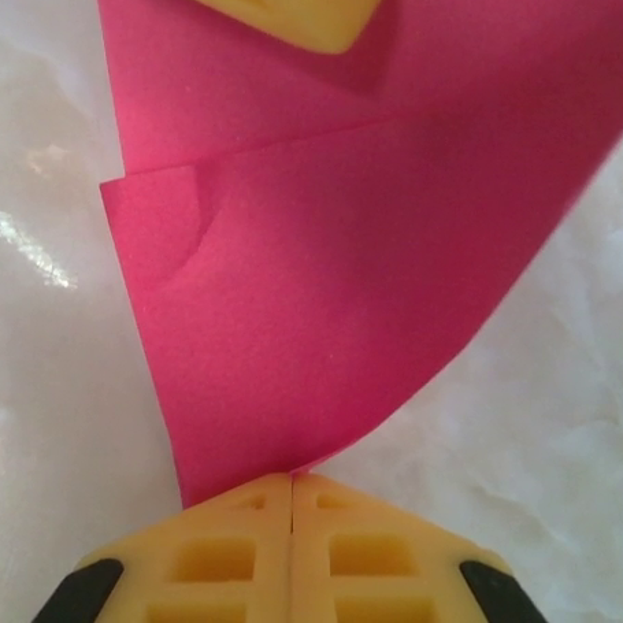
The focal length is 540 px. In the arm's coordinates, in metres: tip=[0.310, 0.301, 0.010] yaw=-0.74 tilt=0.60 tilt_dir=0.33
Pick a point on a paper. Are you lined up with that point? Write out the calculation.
Paper: at (325, 218)
Spot straight below the gripper: (289, 498)
Gap right in the image: about 0.005 m
Gap up in the image: about 0.049 m
Image right, in the arm's axes = (cos(yaw), sin(yaw)) = (cos(-0.74), sin(-0.74)) = (0.738, -0.674)
Image up, in the arm's axes = (-sin(yaw), cos(yaw)) = (0.674, 0.738)
Move = gap right * image right + gap up * image up = 0.005 * (0.738, -0.674) + 0.049 * (0.674, 0.738) = (0.037, 0.033) m
Target = tip + move = (0.310, 0.301) + (0.037, 0.033) = (0.347, 0.334) m
Length of the move = sqrt(0.037^2 + 0.033^2) = 0.050 m
Lined up (within 0.02 m)? 0.050 >= 0.02, so no
